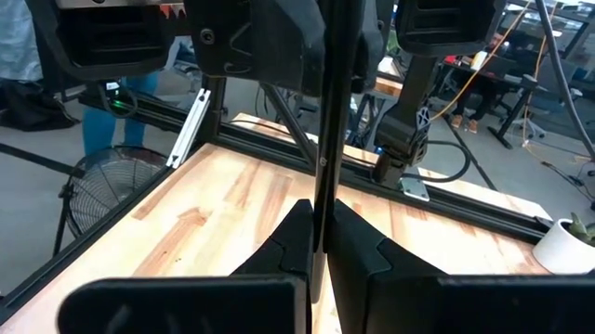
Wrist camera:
**How far away from the viewer does the spot at (444, 119) sit?**
Roughly 397.3 cm from the viewpoint.

**How far away from the viewer does the spot at (152, 177) sit?**
Roughly 47.3 cm from the viewpoint.

**How far away from the viewer does the spot at (409, 226) sit?**
Roughly 52.1 cm from the viewpoint.

**How far away from the viewer does the spot at (306, 237) sit?**
Roughly 7.5 cm from the viewpoint.

**How far away from the viewer does the spot at (350, 183) sit?**
Roughly 57.9 cm from the viewpoint.

**How far away from the viewer does the spot at (537, 109) sit?**
Roughly 400.1 cm from the viewpoint.

**Work out how far the spot at (257, 145) is from the camera's viewpoint.**
60.9 cm.

**I want to know how far the spot at (409, 226) is from the spot at (257, 145).**
About 32.1 cm, straight-line.

